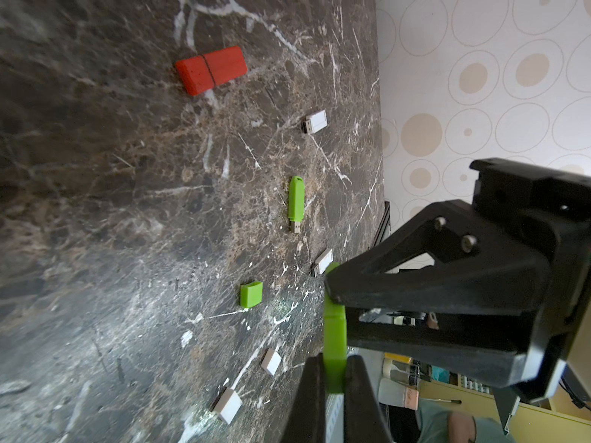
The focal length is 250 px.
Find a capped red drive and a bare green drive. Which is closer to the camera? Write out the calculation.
Capped red drive: pixel (211, 71), depth ≈ 15.9 cm
Bare green drive: pixel (296, 200), depth ≈ 26.1 cm
Compare the depths: 15.9 < 26.1
Closer: capped red drive
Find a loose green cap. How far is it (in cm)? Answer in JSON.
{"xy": [251, 300], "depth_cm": 20.6}
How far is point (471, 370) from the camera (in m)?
0.110
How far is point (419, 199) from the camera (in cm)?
76.4
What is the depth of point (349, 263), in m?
0.120
